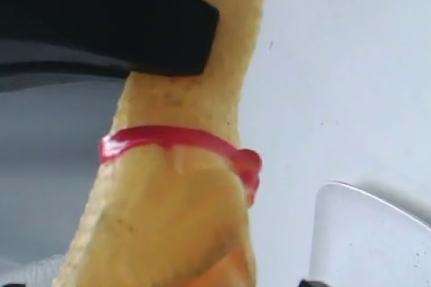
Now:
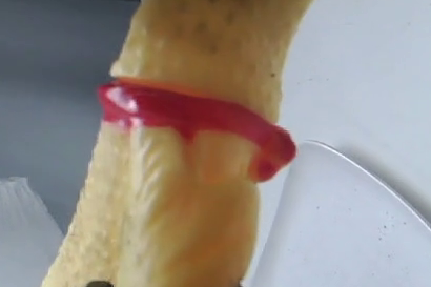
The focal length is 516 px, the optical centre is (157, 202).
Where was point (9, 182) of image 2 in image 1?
[52, 260]
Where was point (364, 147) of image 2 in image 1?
[383, 182]
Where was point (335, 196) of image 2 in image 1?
[365, 231]
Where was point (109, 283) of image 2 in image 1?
moved
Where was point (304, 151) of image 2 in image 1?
[327, 194]
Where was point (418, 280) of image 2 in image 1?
out of view
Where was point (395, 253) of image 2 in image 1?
out of view
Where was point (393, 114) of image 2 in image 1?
[404, 147]
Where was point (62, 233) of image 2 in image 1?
out of view
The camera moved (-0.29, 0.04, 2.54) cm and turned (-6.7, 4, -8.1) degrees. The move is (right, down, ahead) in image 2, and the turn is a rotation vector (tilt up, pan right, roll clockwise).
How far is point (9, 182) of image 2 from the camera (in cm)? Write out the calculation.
Same point in image 1: (52, 260)
Lens distortion: small
Corrected for the turn = (52, 260) rotated by (6.7, -4, 8.1) degrees = (12, 182)
Shift in x = 12 - 9 = 3 px, too small to triangulate
Depth: about 78.0 cm
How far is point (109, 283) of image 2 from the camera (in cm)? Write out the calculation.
Same point in image 1: it moved, so can't triangulate
Depth: about 11.4 cm
